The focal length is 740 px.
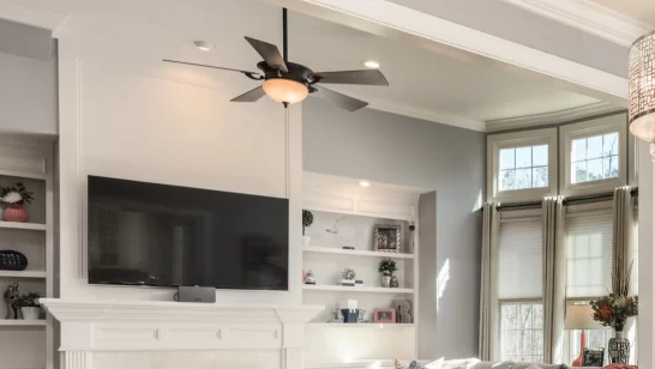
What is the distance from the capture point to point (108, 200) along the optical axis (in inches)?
226

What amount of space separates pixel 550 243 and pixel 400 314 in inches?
72.8

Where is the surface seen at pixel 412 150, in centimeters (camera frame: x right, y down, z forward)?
(95, -39, 833)

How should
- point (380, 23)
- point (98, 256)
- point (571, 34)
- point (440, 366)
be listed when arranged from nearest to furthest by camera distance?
point (380, 23)
point (571, 34)
point (98, 256)
point (440, 366)

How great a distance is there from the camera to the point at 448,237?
27.8 ft

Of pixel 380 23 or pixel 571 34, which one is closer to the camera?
pixel 380 23

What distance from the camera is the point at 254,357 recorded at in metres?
6.45

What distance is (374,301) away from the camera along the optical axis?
27.3 feet

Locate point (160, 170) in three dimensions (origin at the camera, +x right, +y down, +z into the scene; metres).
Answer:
(-1.41, -0.12, 6.20)

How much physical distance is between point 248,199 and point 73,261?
1.63 metres

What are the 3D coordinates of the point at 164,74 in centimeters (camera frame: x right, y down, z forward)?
(-139, -94, 628)

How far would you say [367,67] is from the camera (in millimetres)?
6854

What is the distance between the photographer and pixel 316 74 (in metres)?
5.06

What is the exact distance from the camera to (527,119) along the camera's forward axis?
8.59 meters

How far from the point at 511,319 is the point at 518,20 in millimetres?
5502

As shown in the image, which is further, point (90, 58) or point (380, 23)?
point (90, 58)

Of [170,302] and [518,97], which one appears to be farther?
[518,97]

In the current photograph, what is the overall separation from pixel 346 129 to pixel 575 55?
401 centimetres

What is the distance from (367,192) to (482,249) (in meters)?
1.57

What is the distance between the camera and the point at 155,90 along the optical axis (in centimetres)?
622

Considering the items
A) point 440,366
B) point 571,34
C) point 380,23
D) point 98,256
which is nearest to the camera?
point 380,23

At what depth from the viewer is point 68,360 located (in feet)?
17.8

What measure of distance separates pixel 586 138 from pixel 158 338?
16.6 ft
